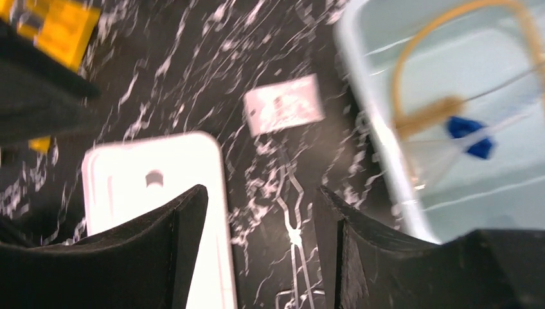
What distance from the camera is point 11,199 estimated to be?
459 millimetres

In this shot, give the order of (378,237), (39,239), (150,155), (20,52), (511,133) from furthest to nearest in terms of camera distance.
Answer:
(39,239)
(150,155)
(511,133)
(20,52)
(378,237)

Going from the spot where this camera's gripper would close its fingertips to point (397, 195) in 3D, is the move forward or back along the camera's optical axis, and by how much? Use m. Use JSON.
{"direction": "forward", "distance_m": 0.053}

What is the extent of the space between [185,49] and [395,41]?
0.277 m

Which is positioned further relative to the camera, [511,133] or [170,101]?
[170,101]

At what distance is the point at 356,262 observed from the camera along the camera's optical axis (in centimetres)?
7.4

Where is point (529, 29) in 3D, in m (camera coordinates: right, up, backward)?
(0.281, 0.139, -0.303)

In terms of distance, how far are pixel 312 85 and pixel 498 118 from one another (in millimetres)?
214

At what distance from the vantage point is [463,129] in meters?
0.295

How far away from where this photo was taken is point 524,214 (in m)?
0.304

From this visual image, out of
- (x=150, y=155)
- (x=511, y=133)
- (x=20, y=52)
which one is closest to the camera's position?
(x=20, y=52)

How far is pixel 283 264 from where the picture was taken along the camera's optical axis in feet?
1.193

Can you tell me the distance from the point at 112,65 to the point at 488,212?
540 mm

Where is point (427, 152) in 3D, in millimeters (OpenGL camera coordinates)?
(181, 5, -324)

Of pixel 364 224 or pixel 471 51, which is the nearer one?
pixel 364 224

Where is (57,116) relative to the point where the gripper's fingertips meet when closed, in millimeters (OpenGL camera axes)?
(-141, 46, -41)

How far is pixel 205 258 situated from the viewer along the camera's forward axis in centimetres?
37.9

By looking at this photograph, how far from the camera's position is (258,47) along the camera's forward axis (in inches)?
14.72

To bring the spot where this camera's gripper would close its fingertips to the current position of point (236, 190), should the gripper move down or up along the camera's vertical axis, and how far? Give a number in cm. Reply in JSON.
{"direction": "down", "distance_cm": 2.8}

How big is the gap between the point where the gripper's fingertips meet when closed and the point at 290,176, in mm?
216

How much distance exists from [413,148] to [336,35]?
169 millimetres

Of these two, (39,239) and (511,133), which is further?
(39,239)

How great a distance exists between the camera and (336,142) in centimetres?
35.1

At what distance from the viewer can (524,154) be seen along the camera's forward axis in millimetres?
304

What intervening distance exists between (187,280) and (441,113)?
1.058ft

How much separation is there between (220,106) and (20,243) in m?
0.405

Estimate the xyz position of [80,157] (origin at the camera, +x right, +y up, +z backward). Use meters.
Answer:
(-0.302, 0.000, -0.432)
